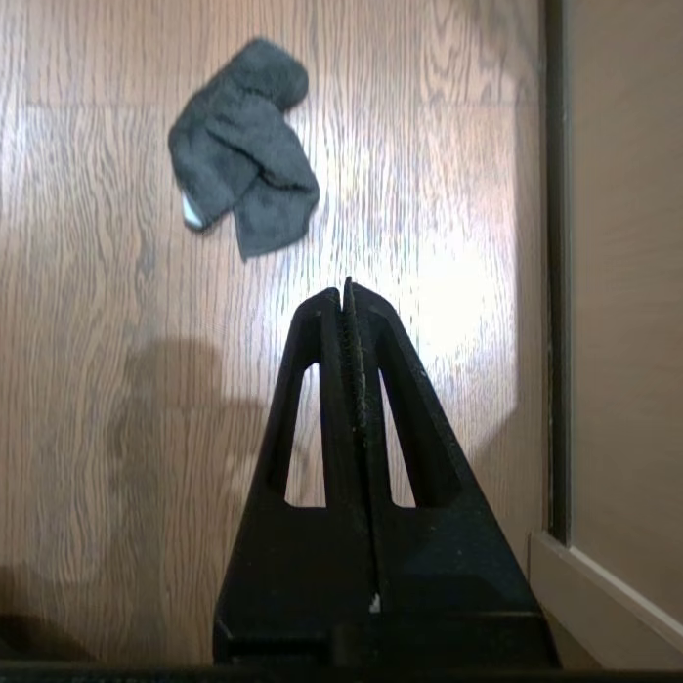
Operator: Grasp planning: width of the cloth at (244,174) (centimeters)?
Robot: 12.4
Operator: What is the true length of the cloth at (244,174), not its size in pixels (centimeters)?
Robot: 19.4
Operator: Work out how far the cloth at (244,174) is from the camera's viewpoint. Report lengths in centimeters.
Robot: 58.2
